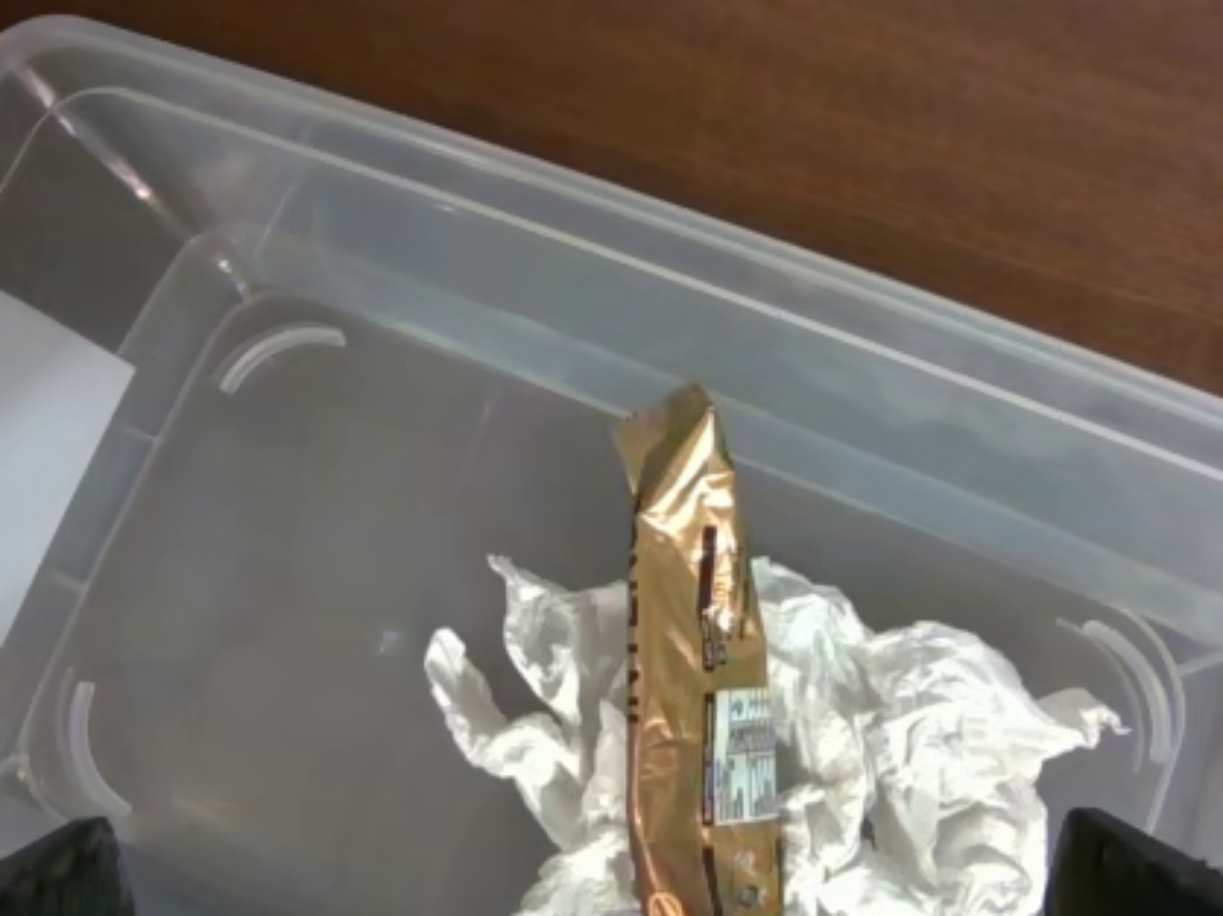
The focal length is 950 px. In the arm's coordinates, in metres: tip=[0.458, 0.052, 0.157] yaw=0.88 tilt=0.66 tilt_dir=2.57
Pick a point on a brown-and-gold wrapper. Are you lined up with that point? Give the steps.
Brown-and-gold wrapper: pixel (700, 733)
Going straight down, the gripper lands at: (636, 788)
Offset right in the picture ≈ 0.014 m
Offset up in the picture ≈ 0.011 m
Picture right, in the arm's axes = (cos(yaw), sin(yaw)) = (cos(0.88), sin(0.88)) = (0.637, 0.771)
Picture up, in the arm's axes = (-sin(yaw), cos(yaw)) = (-0.771, 0.637)
Move = offset right * picture right + offset up * picture up = 0.014 * (0.637, 0.771) + 0.011 * (-0.771, 0.637) = (0.000, 0.018) m
New position = tip + move = (0.458, 0.052) + (0.000, 0.018) = (0.458, 0.070) m
Distance to move = sqrt(0.000^2 + 0.018^2) = 0.018 m
Lined up (within 0.02 m)? 0.018 < 0.02, so yes
